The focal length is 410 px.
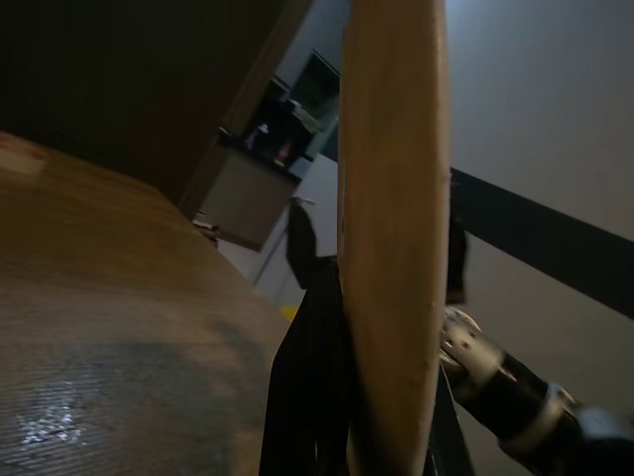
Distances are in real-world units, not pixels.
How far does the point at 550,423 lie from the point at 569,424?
0.043ft

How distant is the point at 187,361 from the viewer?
1.141 ft

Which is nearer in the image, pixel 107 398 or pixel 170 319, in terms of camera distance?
pixel 107 398

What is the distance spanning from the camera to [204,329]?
1.374ft

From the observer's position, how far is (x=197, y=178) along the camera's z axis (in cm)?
97.2

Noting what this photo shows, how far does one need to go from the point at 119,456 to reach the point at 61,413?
0.135 feet

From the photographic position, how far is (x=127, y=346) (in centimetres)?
32.1

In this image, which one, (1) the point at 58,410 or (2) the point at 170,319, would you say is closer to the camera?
(1) the point at 58,410

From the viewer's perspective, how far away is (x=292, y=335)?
0.076m

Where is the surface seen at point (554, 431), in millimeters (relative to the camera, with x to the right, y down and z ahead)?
(172, 143, 295)

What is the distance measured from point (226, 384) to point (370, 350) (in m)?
0.316

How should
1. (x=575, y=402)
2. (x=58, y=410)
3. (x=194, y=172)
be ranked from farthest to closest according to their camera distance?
(x=194, y=172)
(x=575, y=402)
(x=58, y=410)

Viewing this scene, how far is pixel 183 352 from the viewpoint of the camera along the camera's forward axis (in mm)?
358

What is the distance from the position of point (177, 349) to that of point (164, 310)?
0.068m

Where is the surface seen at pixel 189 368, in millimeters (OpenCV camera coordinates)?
(-111, 111, 340)

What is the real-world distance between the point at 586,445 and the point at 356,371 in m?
0.313

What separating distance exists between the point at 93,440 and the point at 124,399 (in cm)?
4.5

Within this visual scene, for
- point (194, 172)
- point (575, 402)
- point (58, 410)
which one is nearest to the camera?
point (58, 410)

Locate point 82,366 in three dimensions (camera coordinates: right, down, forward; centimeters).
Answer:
(-16.0, 8.7, 26.9)

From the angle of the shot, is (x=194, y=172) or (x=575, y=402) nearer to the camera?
(x=575, y=402)

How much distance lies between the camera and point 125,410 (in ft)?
0.833

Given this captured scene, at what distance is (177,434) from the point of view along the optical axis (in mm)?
261

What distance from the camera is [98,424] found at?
23.1cm
